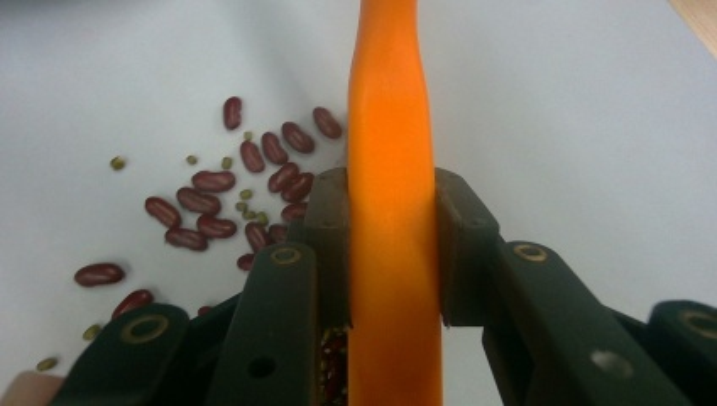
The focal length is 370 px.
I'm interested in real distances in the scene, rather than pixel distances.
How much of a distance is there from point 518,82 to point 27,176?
0.219 m

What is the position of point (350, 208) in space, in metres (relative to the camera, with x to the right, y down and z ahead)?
(-0.002, 0.001, 0.087)

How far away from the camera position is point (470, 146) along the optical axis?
0.569 ft

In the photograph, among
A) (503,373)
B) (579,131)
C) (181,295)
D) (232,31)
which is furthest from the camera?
(579,131)

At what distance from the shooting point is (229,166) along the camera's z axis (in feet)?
0.501

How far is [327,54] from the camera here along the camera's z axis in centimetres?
17.0

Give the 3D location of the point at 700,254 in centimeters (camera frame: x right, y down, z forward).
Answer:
(17.2, 2.6, 18.3)

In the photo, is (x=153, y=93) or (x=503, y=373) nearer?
(x=503, y=373)

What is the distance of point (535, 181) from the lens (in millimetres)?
176

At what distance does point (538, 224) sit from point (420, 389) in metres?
0.118

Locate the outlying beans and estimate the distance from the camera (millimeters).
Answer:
(95, 273), 136 millimeters

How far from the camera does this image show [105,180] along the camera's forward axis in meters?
0.145

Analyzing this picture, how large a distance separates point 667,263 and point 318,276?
0.626ft

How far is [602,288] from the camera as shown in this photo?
0.171 meters

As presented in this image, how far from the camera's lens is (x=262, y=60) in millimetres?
165

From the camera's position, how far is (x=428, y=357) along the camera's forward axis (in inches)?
3.30

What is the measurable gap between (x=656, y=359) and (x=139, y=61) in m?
0.192

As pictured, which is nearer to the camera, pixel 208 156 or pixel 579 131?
pixel 208 156
